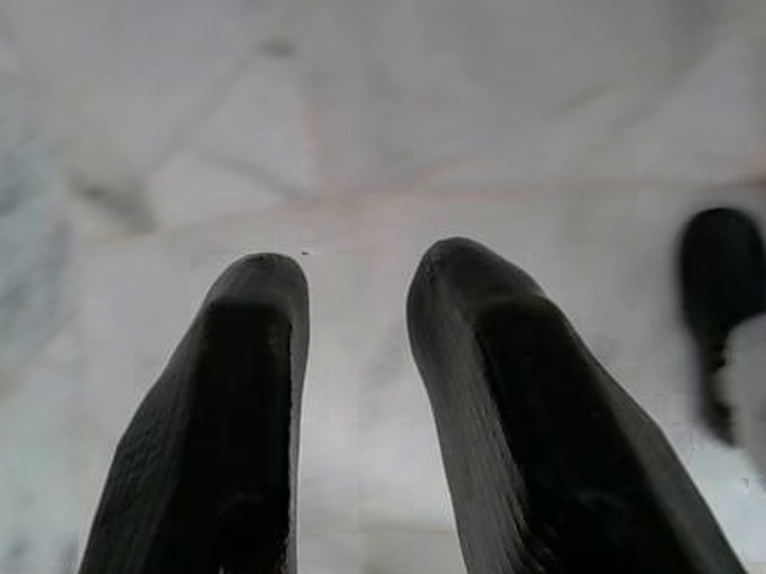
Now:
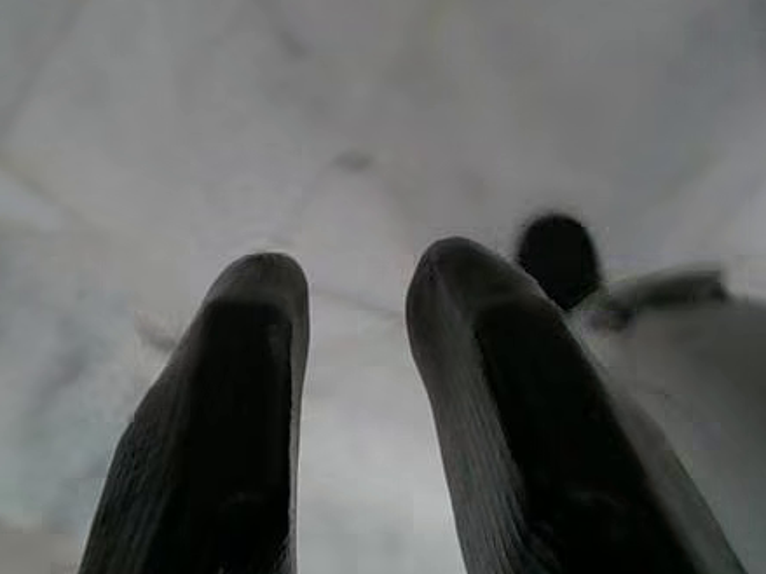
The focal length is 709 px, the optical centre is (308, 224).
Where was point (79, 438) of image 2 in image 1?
[10, 267]
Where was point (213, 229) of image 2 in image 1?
[152, 91]
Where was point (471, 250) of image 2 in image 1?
on the gripper
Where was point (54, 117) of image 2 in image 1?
out of view
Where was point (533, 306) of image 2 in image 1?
on the gripper
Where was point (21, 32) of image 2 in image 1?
out of view
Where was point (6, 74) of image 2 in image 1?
out of view
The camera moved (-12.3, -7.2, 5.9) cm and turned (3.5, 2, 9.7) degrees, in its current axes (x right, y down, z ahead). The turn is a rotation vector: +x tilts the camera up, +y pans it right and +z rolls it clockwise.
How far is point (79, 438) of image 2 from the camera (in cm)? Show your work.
In image 1: (10, 267)
Lens distortion: small
Corrected for the turn = (10, 267) rotated by (-3.5, -2, -9.7) degrees = (-6, 365)
Parallax in x = -6 - 79 = -85 px
Pixels from centre = -6 - 308 = -314 px
Depth = (focal length * move right - pixels from centre * move ahead) / parallax = (709 * (-12.3) - (-314) * 5.9) / (-85) = (-8720.7 - (-1852.6)) / (-85) = -6868.1 / (-85) = 80.8 cm
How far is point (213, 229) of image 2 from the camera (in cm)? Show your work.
In image 1: (152, 91)
Lens distortion: small
Corrected for the turn = (152, 91) rotated by (-3.5, -2, -9.7) degrees = (111, 164)
Parallax in x = 111 - 213 = -102 px
Pixels from centre = 111 - 308 = -197 px
Depth = (focal length * move right - pixels from centre * move ahead) / parallax = (709 * (-12.3) - (-197) * 5.9) / (-102) = (-8720.7 - (-1162.3)) / (-102) = -7558.4 / (-102) = 74.1 cm
